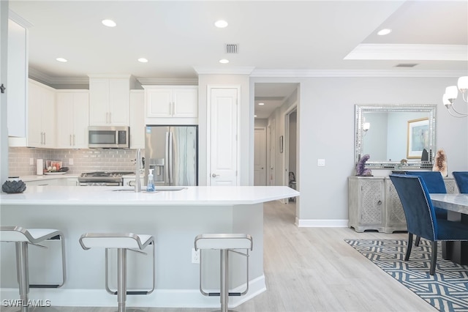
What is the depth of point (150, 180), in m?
2.359
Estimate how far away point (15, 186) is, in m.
2.182
